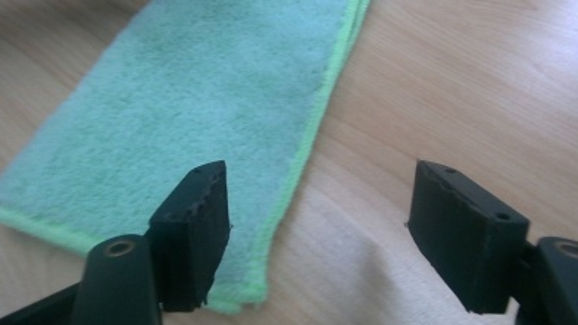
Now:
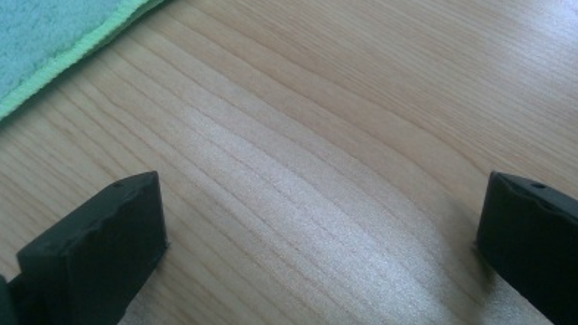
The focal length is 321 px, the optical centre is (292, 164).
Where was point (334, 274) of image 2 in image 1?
[349, 263]
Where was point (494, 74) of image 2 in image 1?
[470, 117]
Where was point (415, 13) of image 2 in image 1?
[410, 68]
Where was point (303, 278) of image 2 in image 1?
[327, 266]
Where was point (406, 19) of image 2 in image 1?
[403, 73]
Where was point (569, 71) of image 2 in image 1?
[528, 114]
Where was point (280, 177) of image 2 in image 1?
[309, 195]
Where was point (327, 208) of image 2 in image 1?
[343, 217]
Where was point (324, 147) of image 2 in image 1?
[341, 174]
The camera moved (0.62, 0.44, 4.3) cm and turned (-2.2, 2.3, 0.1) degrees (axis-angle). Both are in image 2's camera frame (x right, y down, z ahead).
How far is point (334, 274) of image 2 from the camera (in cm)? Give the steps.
In image 1: (349, 263)
Lens distortion: small
Without the rotation = (349, 263) rotated by (2.2, -2.3, -0.1) degrees = (335, 249)
Shift in y = 249 - 274 = -25 px
Pixels from centre = 249 - 164 = 85 px
Depth = (focal length * move down - pixels from centre * move ahead) / shift = (321 * 0.44 - 85 * 4.3) / (-25) = (141.24 - 365.5) / (-25) = -224.26 / (-25) = 9.0 cm
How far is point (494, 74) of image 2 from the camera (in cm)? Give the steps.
In image 1: (470, 117)
Lens distortion: small
Without the rotation = (470, 117) rotated by (2.2, -2.3, -0.1) degrees = (454, 105)
Shift in x = 454 - 494 = -40 px
Pixels from centre = 454 - 292 = 162 px
Depth = (focal length * move right - pixels from centre * move ahead) / shift = (321 * 0.62 - 162 * 4.3) / (-40) = (199.02 - 696.6) / (-40) = -497.58 / (-40) = 12.4 cm
